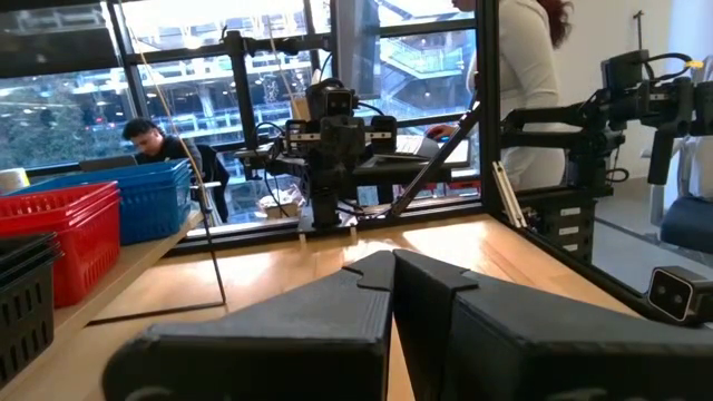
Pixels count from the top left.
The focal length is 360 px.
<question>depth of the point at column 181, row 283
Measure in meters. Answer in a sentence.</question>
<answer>The camera is separated from the point at column 181, row 283 by 0.66 meters.</answer>
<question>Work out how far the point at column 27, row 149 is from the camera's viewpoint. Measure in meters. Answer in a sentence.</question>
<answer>The z-distance from the camera to the point at column 27, row 149 is 2.51 meters.</answer>
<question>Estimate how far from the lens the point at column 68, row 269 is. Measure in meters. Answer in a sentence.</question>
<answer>The point at column 68, row 269 sits 0.30 meters from the camera.</answer>
